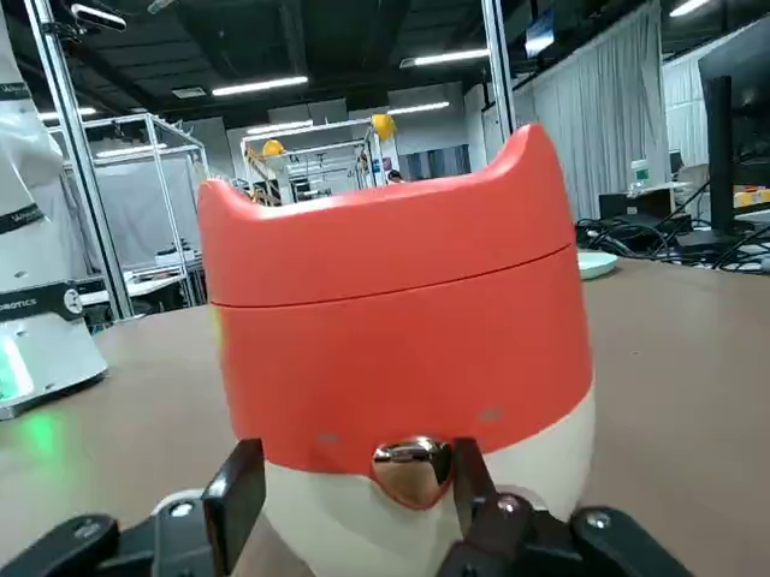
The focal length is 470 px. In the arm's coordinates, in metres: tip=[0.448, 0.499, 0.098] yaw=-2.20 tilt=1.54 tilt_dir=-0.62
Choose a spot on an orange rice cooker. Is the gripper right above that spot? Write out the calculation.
Orange rice cooker: at (410, 373)
Spot straight below the gripper: (361, 453)
Offset right in the picture ≈ 0.021 m
Offset up in the picture ≈ 0.002 m
Picture right, in the arm's axes = (cos(yaw), sin(yaw)) = (cos(-2.20), sin(-2.20)) = (-0.589, -0.808)
Picture up, in the arm's axes = (-sin(yaw), cos(yaw)) = (0.808, -0.589)
Move = offset right · picture right + offset up · picture up = 0.021 · (-0.589, -0.808) + 0.002 · (0.808, -0.589) = (-0.011, -0.018) m
New position = tip + move = (0.448, 0.499) + (-0.011, -0.018) = (0.437, 0.481) m
Distance to move = √((-0.011)² + (-0.018)²) = 0.021 m
Lined up (within 0.02 m)? 0.021 ≥ 0.02, so no
